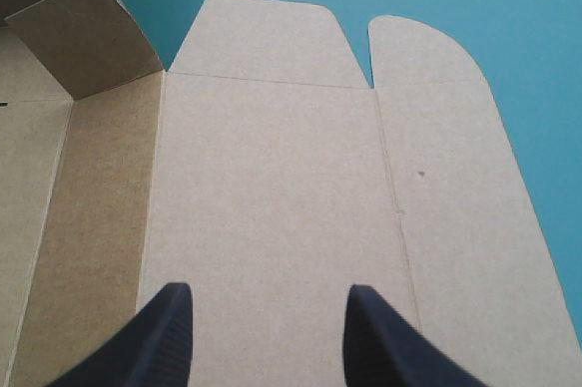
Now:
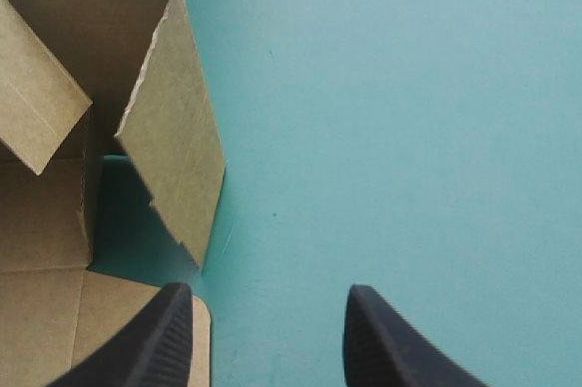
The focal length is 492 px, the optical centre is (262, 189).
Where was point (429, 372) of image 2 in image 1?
on the gripper
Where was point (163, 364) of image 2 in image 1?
on the gripper
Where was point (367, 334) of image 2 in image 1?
on the gripper
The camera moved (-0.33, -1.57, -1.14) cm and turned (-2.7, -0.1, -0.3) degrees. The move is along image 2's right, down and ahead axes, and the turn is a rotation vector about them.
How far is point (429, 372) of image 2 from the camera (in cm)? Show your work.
Match in image 1: it moves with the camera, so can't triangulate
Depth by eye ~ 8.1 cm
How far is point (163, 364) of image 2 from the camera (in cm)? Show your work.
Match in image 1: it moves with the camera, so can't triangulate
Depth by eye ~ 9.3 cm
